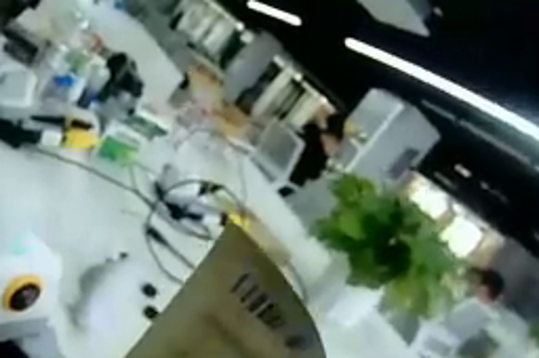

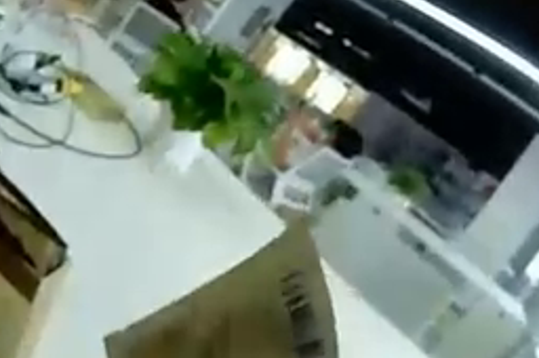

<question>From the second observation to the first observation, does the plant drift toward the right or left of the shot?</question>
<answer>right</answer>
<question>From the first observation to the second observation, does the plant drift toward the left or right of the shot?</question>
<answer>left</answer>
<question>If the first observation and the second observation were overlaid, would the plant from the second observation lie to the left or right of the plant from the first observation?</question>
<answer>left</answer>
